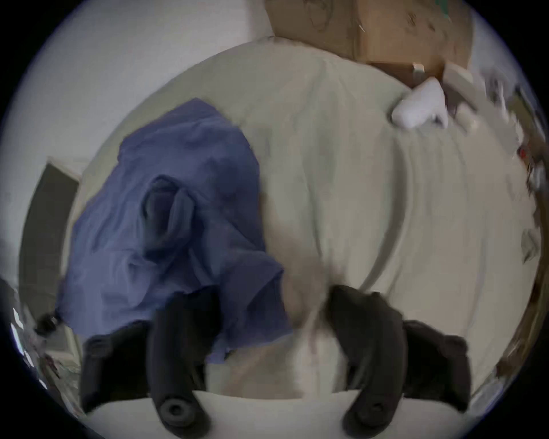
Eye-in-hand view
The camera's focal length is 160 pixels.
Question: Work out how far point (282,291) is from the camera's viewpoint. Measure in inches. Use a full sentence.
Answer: In this image, the depth of point (282,291) is roughly 3.9 inches.

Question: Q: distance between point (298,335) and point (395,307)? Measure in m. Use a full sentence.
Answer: Between point (298,335) and point (395,307), the distance is 0.069 metres.

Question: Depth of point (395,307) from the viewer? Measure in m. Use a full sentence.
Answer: From the lens, point (395,307) is about 0.080 metres away.

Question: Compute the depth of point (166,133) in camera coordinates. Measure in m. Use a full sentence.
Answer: The distance from the camera to point (166,133) is 0.161 metres.

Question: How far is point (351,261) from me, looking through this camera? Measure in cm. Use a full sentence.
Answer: From the lens, point (351,261) is about 9.7 centimetres away.

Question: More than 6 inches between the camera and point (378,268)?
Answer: no

